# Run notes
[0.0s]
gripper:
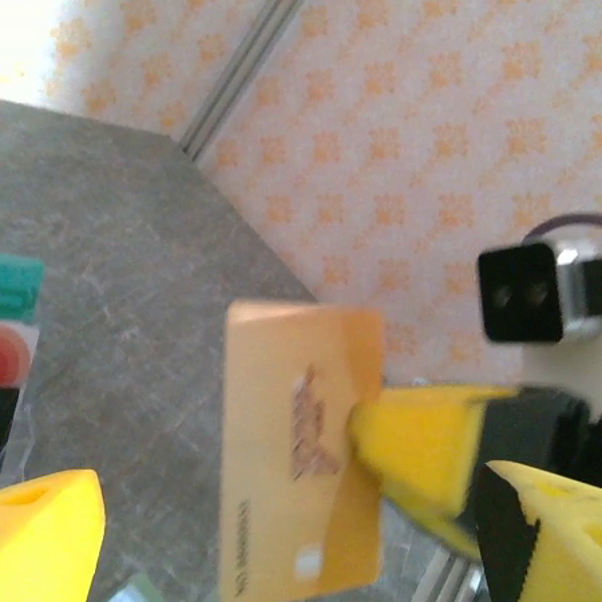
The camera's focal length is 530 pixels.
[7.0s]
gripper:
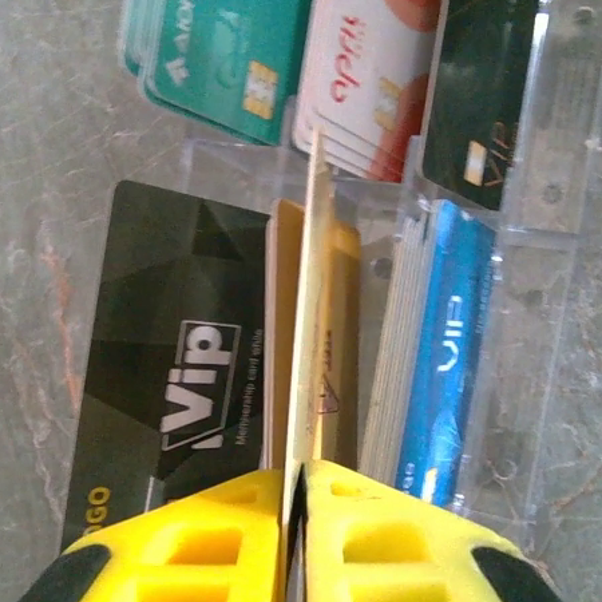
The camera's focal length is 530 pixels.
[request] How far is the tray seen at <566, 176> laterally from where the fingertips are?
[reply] 9.5 centimetres right
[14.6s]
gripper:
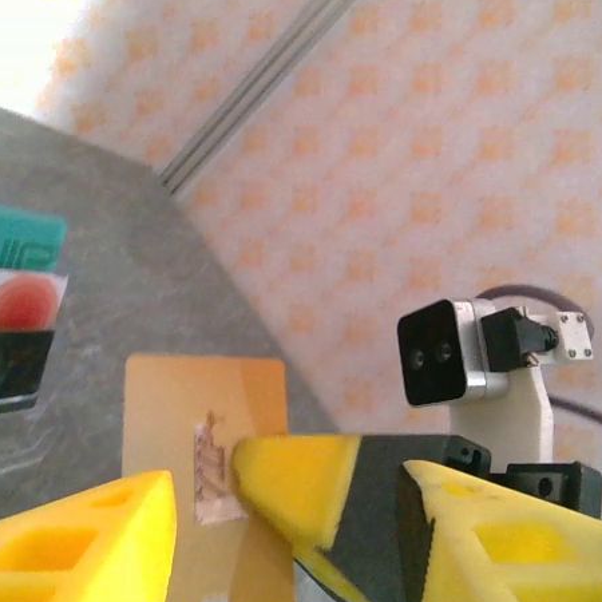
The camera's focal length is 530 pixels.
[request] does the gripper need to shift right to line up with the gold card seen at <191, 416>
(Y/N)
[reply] N
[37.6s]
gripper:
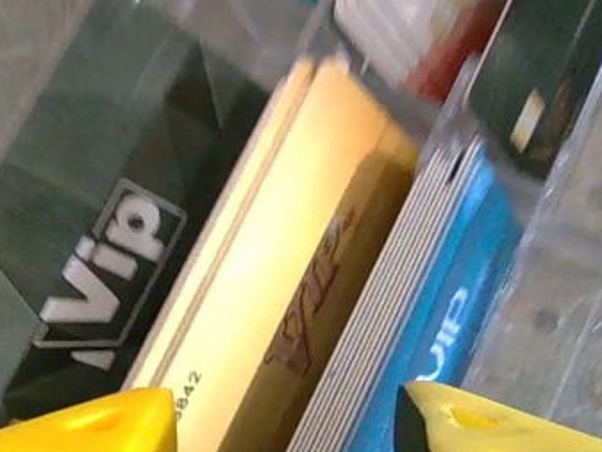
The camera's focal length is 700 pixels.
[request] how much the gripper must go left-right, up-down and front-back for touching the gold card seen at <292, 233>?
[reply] 0.3 centimetres right, then 0.8 centimetres up, then 3.5 centimetres forward
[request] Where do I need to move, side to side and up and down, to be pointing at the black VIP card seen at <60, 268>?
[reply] 3.4 centimetres left, then 0.8 centimetres up
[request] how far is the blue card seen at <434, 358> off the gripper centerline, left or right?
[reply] 3.2 centimetres right
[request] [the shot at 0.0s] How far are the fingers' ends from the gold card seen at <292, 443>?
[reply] 6.1 centimetres
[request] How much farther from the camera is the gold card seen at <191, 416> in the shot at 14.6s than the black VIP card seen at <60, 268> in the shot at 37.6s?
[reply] 5.5 centimetres
